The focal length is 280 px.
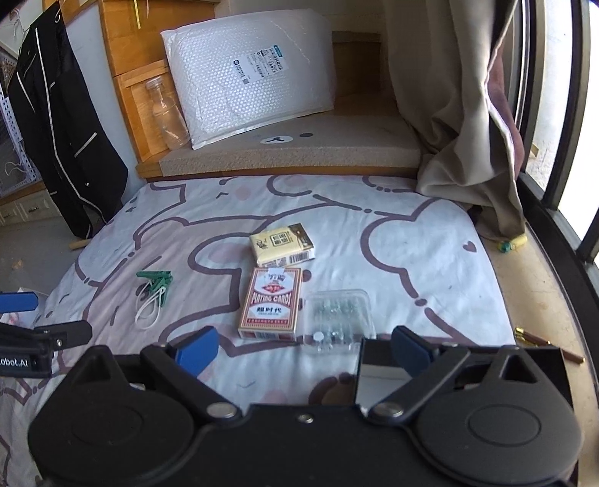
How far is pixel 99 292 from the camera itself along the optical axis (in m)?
0.357

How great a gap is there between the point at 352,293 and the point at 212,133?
0.491m

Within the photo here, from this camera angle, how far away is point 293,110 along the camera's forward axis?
2.173 feet

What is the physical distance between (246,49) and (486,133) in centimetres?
54.6

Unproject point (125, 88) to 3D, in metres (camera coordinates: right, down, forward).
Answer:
(-0.400, -0.360, 0.488)

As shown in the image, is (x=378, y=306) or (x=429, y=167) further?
(x=429, y=167)

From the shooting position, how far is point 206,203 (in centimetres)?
51.6

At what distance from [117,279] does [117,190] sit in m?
0.356

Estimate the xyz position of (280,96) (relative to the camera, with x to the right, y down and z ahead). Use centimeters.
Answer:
(-4.8, -36.2, 63.0)

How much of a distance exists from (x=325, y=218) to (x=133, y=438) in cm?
41.0

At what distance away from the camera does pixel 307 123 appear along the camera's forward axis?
63.0 centimetres

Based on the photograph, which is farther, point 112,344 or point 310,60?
point 310,60

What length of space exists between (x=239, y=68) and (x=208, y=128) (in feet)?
0.534

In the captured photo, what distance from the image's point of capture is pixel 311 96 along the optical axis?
2.197 feet

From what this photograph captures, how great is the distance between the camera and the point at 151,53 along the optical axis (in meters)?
0.537

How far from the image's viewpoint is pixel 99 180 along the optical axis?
0.580m

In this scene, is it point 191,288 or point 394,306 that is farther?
point 191,288

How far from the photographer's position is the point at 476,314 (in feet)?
0.913

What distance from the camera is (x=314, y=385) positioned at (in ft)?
0.783

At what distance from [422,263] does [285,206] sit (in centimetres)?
23.9

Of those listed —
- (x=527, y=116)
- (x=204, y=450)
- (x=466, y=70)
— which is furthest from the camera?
(x=527, y=116)

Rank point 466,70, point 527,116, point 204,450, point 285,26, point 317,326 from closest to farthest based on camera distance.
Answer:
point 204,450
point 317,326
point 466,70
point 527,116
point 285,26

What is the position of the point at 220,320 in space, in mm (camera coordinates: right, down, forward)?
(-90, 87, 305)
